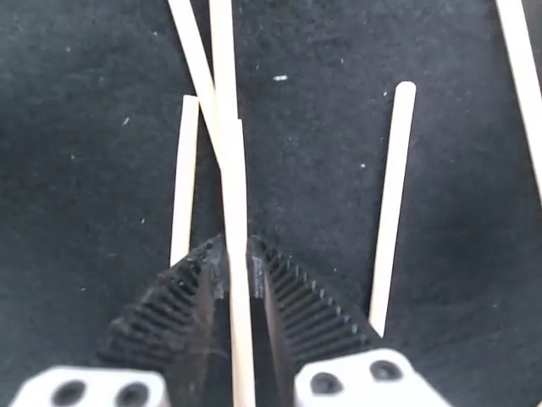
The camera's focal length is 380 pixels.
estimated depth of the surface at [52, 315]: 0.134m
estimated depth of the surface at [199, 276]: 0.109m
estimated depth of the surface at [240, 51]: 0.116m
estimated depth of the surface at [125, 86]: 0.117m
estimated depth of the surface at [45, 221]: 0.126m
estimated depth of the surface at [408, 232]: 0.133m
